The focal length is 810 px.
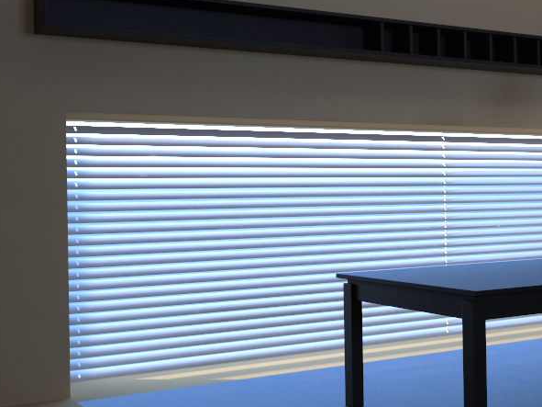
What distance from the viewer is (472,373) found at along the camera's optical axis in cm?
305

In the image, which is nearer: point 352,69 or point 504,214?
point 352,69

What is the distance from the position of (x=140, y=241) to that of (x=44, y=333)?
2.70ft

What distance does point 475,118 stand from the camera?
5.29 metres

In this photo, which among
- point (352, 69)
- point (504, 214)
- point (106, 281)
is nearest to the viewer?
point (106, 281)

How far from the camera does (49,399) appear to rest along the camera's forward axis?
390 centimetres

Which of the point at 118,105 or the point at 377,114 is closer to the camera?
the point at 118,105

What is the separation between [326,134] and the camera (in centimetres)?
514

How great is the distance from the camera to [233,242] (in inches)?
190

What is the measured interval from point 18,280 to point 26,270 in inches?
2.3

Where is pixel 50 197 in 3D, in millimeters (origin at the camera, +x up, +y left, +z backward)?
(31, 1065, -3908)

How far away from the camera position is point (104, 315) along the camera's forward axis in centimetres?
442

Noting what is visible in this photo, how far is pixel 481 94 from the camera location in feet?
17.5

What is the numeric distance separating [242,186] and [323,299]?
2.97 feet

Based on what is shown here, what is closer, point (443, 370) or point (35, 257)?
point (35, 257)

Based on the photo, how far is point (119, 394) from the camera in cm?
401

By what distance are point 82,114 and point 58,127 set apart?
20 centimetres

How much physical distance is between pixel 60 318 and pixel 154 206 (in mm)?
900

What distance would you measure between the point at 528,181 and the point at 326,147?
181 centimetres

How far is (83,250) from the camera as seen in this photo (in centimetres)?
436

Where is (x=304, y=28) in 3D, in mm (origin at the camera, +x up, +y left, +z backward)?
(993, -186, -4601)

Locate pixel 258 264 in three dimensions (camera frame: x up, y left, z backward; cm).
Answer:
(-36, 8, -488)

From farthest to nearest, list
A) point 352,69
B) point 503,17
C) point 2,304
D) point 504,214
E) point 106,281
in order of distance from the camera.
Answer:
point 504,214
point 503,17
point 352,69
point 106,281
point 2,304
